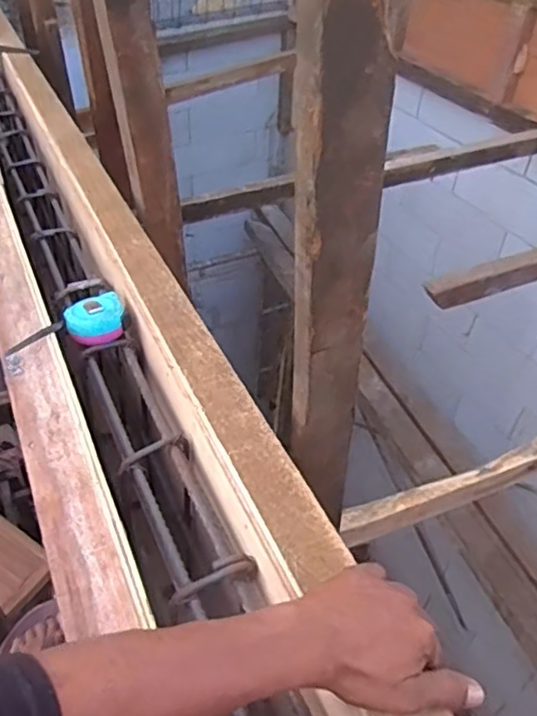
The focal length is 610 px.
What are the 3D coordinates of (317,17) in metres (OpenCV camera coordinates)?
(0.029, -0.214, 0.388)

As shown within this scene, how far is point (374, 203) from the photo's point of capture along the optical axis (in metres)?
0.496

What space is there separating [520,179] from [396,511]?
5.080ft

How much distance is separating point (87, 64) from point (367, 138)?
3.764 feet

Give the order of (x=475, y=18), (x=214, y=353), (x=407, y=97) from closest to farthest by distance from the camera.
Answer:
(x=214, y=353) → (x=475, y=18) → (x=407, y=97)

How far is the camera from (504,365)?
2.472 meters

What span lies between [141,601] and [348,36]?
43.9cm

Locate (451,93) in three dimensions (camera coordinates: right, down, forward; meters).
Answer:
(0.624, -0.924, 2.236)

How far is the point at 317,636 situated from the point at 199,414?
0.889 ft

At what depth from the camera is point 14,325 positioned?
718 millimetres

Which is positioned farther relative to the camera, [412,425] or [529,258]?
[412,425]

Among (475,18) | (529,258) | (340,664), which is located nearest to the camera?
(340,664)

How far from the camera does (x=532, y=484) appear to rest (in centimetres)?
248.0

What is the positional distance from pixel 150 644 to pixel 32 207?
86.2 cm

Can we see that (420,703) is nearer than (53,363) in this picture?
Yes

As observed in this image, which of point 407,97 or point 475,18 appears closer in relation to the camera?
point 475,18

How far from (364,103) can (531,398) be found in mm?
2164

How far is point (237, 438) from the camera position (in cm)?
61.2

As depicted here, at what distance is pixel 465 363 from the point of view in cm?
264.2

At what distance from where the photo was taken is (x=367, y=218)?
0.505 m

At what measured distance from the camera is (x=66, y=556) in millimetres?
503

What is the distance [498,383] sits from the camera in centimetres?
251.1

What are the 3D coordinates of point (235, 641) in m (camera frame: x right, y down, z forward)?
(-0.022, 0.180, 0.389)
